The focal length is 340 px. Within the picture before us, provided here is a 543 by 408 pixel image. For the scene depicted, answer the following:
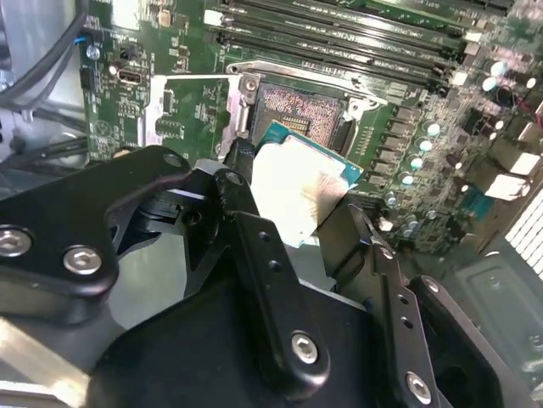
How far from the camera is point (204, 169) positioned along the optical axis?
0.118 metres

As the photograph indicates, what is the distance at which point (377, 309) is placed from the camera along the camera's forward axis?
0.288 ft

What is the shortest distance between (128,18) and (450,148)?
230 mm

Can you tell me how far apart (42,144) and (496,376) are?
0.307m

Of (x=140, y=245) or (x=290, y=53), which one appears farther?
(x=290, y=53)

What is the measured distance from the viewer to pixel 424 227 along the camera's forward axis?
28.3 centimetres

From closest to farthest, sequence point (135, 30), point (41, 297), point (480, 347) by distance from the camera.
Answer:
point (41, 297) < point (480, 347) < point (135, 30)

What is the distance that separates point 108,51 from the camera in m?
0.208

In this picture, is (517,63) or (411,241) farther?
(411,241)

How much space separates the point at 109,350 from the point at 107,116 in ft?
0.697

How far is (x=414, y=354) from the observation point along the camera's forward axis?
2.93 inches

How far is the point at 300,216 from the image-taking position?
15.1 cm

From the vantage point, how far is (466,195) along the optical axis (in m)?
0.264

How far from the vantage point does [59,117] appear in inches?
9.74

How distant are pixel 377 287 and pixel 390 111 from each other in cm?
16.5

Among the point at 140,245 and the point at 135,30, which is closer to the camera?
the point at 140,245

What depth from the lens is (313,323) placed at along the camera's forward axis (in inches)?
2.65

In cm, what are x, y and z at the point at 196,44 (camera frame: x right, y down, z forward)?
(-4.5, -9.7, 20.6)

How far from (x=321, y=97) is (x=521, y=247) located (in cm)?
16.9

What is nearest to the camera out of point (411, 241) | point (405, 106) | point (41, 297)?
point (41, 297)

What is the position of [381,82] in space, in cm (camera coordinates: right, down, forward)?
(7.2, -7.7, 21.7)

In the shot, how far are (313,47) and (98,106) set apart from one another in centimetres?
14.8

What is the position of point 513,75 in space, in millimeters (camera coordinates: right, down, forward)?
(156, -81, 213)
